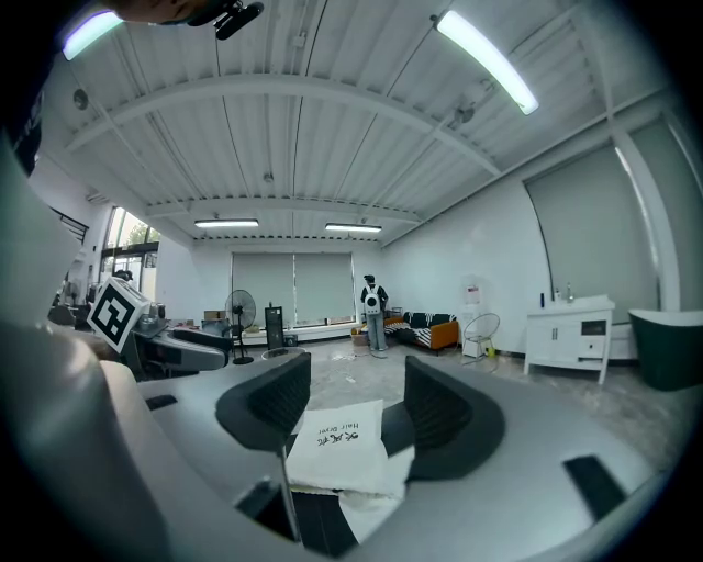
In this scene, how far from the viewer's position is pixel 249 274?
409.2 centimetres

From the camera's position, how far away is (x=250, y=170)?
5.774ft

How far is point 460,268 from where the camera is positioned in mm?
2734

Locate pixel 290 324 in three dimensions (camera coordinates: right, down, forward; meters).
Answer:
(-1.754, 1.272, 4.272)

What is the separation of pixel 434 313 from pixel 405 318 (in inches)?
34.48

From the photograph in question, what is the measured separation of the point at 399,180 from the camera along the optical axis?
2.311m

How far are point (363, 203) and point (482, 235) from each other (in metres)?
2.178

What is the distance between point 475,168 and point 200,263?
6.339 m

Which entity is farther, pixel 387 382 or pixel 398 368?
pixel 398 368

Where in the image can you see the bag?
[341, 448]

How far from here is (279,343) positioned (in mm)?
3400

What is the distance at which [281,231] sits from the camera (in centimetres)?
381.8

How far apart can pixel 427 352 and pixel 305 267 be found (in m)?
3.709

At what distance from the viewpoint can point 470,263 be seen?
8.329 ft

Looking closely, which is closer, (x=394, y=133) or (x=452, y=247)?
(x=394, y=133)

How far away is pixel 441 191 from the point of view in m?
2.581

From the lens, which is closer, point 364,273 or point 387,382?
point 387,382

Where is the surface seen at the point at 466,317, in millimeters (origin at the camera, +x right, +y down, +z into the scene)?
(1809, 650, 2363)
